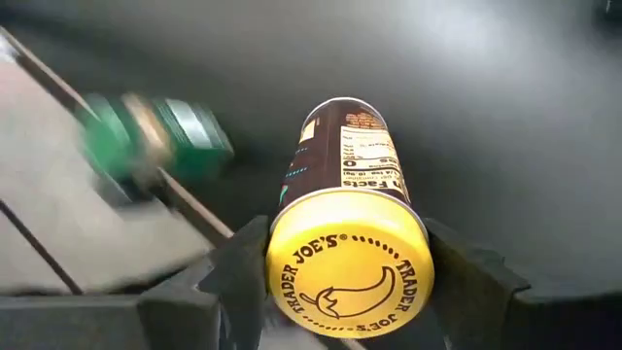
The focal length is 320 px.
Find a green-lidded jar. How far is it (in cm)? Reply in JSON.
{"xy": [148, 134], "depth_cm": 22.2}
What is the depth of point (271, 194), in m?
0.291
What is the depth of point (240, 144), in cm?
30.0
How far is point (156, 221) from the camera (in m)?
0.349
